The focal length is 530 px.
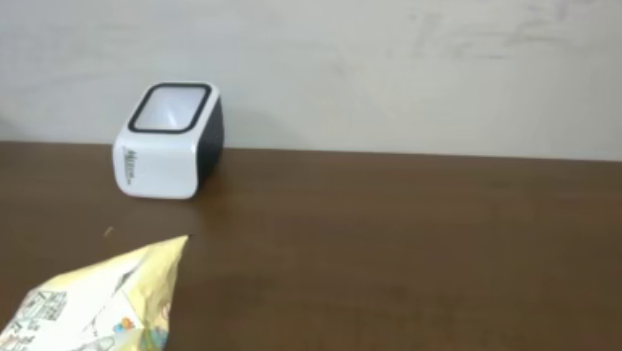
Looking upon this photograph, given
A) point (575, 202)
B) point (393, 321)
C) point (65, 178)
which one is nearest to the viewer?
point (393, 321)

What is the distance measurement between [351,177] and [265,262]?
17.7 centimetres

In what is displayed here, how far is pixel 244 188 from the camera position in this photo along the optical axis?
0.561 metres

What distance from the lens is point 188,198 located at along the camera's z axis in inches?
21.41

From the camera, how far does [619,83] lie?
550mm

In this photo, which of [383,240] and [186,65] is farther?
[186,65]

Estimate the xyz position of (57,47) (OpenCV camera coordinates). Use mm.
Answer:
(-310, -155, 651)

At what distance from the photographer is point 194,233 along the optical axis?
0.482 metres

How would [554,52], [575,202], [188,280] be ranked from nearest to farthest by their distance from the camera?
[188,280], [575,202], [554,52]

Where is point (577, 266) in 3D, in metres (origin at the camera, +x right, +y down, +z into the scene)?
(0.216, 0.073, 0.416)

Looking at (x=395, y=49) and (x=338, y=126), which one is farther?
(x=338, y=126)

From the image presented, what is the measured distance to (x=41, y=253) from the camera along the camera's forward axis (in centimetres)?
46.3

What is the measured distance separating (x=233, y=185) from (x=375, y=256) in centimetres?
20.0

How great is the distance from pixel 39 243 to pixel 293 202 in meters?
0.238

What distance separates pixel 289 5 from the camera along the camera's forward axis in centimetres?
57.8

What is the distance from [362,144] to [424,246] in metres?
0.214

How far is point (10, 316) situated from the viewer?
385 millimetres

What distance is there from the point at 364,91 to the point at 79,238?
33.7 cm

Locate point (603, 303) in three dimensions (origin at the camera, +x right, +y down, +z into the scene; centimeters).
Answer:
(21.4, 9.3, 37.4)

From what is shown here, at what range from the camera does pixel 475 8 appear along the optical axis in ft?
1.787

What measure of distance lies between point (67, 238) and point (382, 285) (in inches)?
11.50

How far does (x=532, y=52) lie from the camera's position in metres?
0.553

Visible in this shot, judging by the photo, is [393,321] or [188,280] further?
[188,280]
